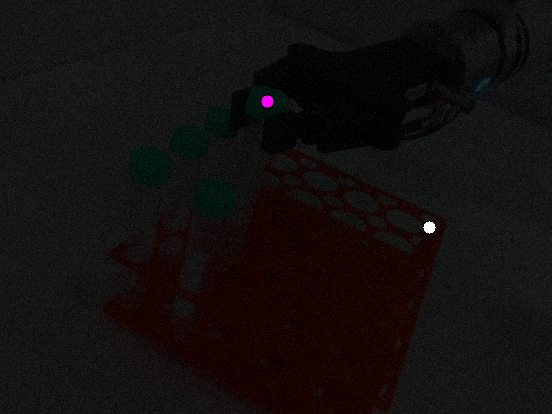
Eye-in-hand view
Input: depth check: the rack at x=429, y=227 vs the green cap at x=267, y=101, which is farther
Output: The rack
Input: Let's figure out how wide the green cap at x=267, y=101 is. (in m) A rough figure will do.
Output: 0.02m
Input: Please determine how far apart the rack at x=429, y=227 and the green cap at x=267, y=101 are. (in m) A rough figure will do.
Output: 0.19m
